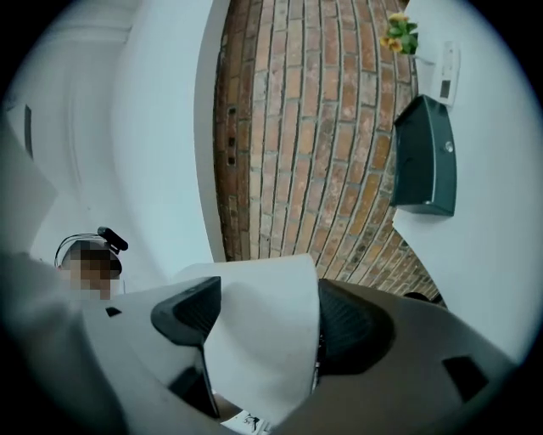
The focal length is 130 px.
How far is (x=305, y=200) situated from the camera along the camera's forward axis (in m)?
0.467

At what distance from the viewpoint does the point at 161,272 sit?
4.487 ft

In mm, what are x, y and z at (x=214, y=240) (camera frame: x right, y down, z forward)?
(-280, 115, 611)

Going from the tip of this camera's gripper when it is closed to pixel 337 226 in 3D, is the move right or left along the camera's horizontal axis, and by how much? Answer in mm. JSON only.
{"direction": "right", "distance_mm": 264}

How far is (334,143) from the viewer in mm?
349

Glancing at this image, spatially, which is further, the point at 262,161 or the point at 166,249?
the point at 166,249

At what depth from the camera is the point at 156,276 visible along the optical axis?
1756 mm

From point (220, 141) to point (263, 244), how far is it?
1.704ft

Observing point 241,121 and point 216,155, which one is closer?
point 241,121

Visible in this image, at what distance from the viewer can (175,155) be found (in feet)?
1.358

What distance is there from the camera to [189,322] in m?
0.049

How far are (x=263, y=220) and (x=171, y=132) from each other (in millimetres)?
532

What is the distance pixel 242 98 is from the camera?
37.7 cm

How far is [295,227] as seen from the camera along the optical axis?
53.1 centimetres

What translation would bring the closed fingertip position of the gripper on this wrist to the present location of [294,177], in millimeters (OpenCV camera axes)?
(95, -193, 340)

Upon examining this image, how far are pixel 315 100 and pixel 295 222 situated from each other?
1.446 feet

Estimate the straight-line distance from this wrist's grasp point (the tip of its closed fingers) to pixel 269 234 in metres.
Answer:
0.496

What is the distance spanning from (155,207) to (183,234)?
27.3 cm

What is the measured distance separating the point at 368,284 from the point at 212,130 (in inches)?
38.96

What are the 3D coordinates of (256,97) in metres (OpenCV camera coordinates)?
(-0.048, -0.427, 0.360)

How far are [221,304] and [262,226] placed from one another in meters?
0.511

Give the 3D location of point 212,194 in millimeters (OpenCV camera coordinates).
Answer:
(-252, -97, 532)

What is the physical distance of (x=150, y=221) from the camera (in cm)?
75.3

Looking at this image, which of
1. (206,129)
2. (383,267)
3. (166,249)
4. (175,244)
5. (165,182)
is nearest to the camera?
(206,129)

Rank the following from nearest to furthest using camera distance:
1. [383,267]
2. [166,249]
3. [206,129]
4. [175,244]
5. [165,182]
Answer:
[206,129]
[383,267]
[165,182]
[175,244]
[166,249]

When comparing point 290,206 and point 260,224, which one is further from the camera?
point 260,224

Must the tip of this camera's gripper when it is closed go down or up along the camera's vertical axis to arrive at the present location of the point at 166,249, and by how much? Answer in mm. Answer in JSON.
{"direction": "down", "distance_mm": 203}
